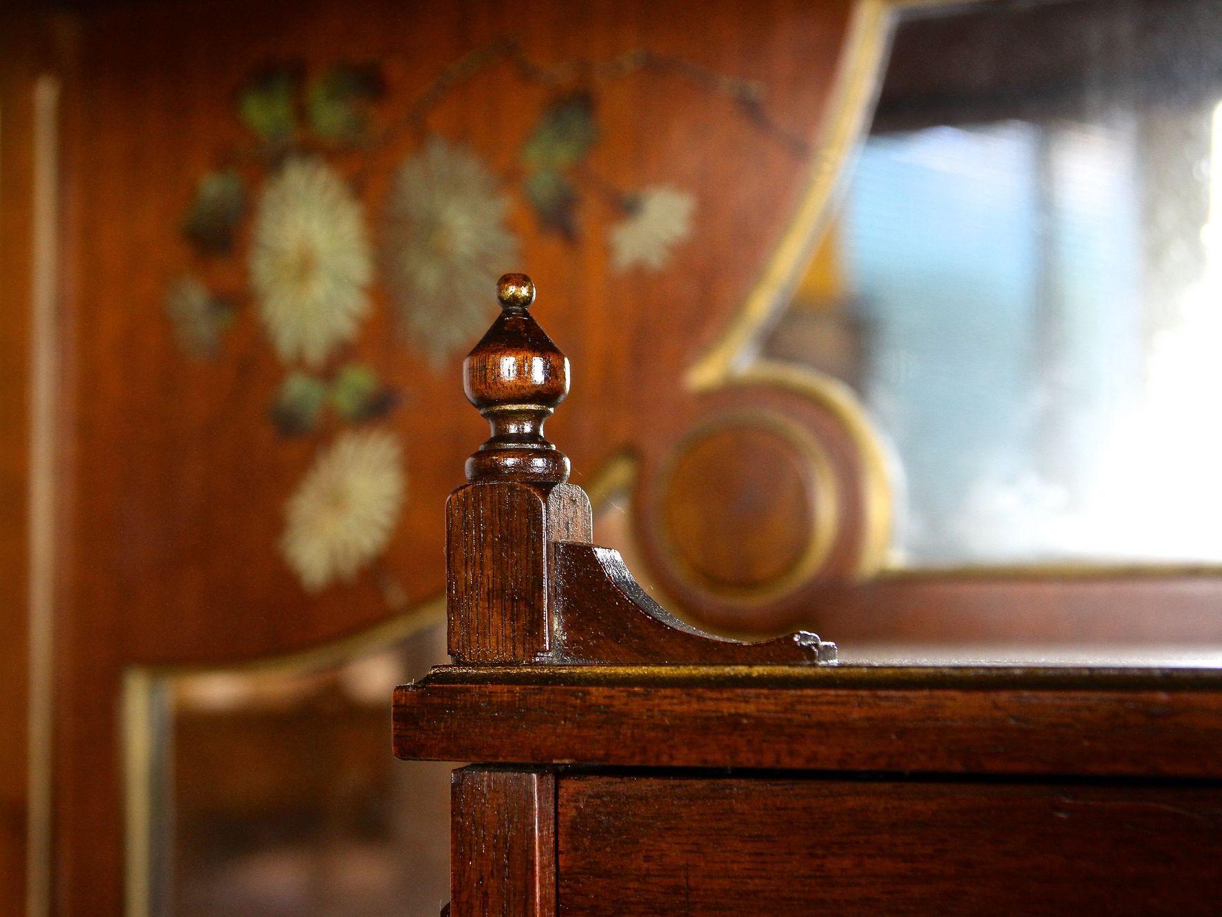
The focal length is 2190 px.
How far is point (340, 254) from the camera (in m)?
0.84
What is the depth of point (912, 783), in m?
0.45
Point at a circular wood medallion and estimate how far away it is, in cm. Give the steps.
Pixel: (747, 508)
Edges: (721, 598), (773, 416)
Size in the image = sqrt((773 - 721)**2 + (598 - 416)**2) = 189 px
Physical size ~ 6.7 cm
Depth = focal length * physical size / size in the image = 2190 * 6.7 / 189 = 77.6 cm
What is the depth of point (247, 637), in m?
0.83
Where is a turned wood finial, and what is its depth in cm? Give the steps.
Pixel: (515, 390)
Edges: (512, 274), (518, 478)
Size in the image = sqrt((518 - 512)**2 + (478 - 274)**2) = 204 px
Physical size ~ 4.5 cm
Depth = focal length * physical size / size in the image = 2190 * 4.5 / 204 = 48.3 cm
